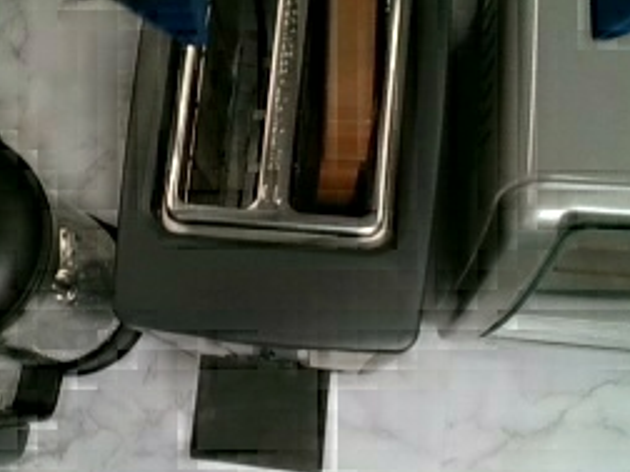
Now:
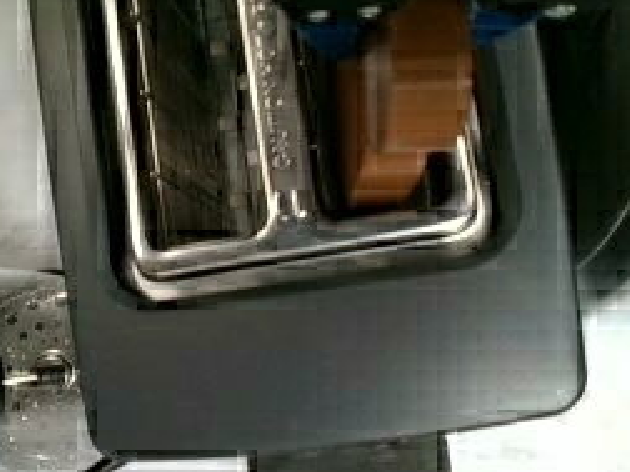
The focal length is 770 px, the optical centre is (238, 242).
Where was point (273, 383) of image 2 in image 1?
[234, 297]
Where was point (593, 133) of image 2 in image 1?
[468, 202]
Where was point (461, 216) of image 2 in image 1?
[372, 225]
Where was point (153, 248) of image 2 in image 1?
[179, 200]
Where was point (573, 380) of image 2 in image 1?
[411, 334]
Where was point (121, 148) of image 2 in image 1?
[175, 132]
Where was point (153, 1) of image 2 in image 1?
[214, 43]
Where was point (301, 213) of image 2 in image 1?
[277, 200]
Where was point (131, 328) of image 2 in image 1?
[154, 243]
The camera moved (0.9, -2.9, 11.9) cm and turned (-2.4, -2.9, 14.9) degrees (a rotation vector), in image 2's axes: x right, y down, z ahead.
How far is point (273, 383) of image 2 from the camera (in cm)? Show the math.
In image 1: (234, 297)
Lens distortion: small
With the camera's turn undone = (234, 297) rotated by (2.4, 2.9, -14.9) degrees = (283, 259)
Disparity in y = 259 − 383 = -124 px
Pixels from centre = 259 − 242 = 17 px
Depth = (focal length × move down − pixels from centre × move ahead) ÷ disparity = (770 × (-2.9) − 17 × 11.9) ÷ (-124) = (-2233 − 202.3) ÷ (-124) = -2435.3 ÷ (-124) = 19.6 cm
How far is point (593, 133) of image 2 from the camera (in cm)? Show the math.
In image 1: (468, 202)
Lens distortion: small
With the camera's turn undone = (468, 202) rotated by (2.4, 2.9, -14.9) degrees = (489, 105)
Disparity in x = 489 − 593 = -104 px
Pixels from centre = 489 − 238 = 251 px
Depth = (focal length × move right − pixels from centre × move ahead) ÷ disparity = (770 × 0.9 − 251 × 11.9) ÷ (-104) = (693 − 2986.9) ÷ (-104) = -2293.9 ÷ (-104) = 22.1 cm
